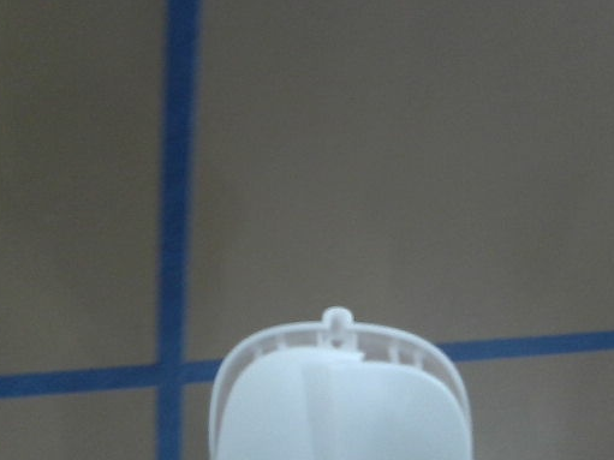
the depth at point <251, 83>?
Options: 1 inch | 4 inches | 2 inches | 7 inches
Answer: 7 inches
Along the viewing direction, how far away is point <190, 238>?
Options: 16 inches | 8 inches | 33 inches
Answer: 8 inches
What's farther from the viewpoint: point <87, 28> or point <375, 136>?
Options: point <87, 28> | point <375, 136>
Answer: point <375, 136>
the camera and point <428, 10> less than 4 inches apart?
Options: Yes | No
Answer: No
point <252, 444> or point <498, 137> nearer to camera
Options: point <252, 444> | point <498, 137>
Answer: point <252, 444>
